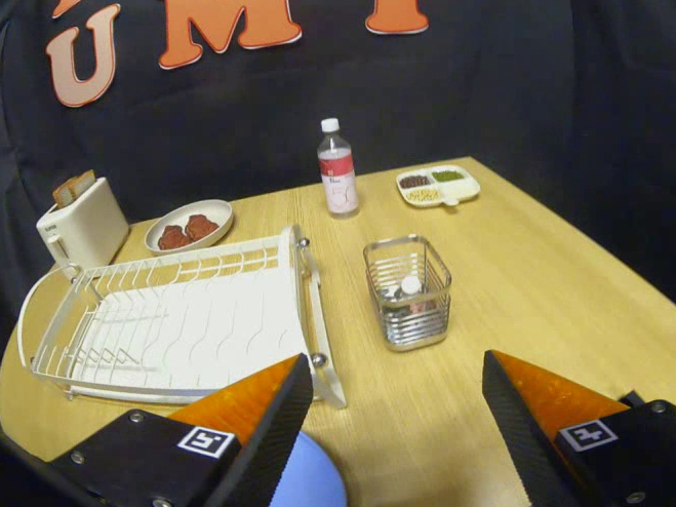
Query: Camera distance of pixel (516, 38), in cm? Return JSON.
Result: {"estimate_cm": 58.6}
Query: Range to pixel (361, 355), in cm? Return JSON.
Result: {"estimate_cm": 32.6}
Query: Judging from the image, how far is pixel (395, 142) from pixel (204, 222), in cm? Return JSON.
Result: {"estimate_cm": 49.5}
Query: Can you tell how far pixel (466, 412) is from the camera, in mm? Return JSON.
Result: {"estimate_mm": 247}
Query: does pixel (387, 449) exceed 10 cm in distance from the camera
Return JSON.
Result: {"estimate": true}
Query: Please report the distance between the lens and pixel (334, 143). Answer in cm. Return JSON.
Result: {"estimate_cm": 51.1}
